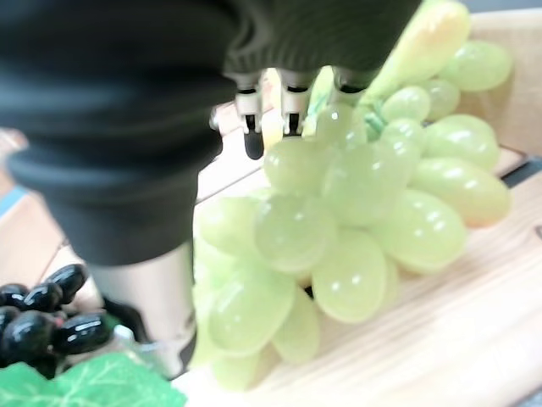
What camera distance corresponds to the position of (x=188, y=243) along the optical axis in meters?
0.074

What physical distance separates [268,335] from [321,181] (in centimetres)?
6.7

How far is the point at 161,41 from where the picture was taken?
4.3cm

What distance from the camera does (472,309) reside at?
121 millimetres

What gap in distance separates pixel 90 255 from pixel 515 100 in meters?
0.219

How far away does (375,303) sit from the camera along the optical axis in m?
0.110

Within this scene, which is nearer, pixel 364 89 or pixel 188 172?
pixel 188 172

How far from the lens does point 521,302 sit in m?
0.115

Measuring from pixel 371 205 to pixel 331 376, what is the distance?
0.081m

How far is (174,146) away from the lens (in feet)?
0.181

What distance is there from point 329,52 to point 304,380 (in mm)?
135

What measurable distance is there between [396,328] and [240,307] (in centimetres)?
7.8

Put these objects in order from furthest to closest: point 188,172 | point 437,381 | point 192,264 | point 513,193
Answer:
point 513,193 > point 437,381 > point 192,264 > point 188,172

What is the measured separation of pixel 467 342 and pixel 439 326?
0.011 meters

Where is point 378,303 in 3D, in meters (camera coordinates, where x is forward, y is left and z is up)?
(0.111, -0.050, -0.036)

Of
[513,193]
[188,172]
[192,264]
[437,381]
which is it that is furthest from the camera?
[513,193]

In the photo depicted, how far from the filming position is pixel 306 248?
0.318 feet

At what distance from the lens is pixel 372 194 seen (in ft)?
0.345

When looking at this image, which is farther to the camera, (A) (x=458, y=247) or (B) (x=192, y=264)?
(A) (x=458, y=247)

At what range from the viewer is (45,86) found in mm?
42

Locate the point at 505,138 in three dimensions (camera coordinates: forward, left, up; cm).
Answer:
(16.6, -15.2, 4.8)

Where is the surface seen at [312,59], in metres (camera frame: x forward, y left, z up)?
(0.077, -0.015, 0.045)

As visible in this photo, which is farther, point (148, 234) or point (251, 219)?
point (251, 219)
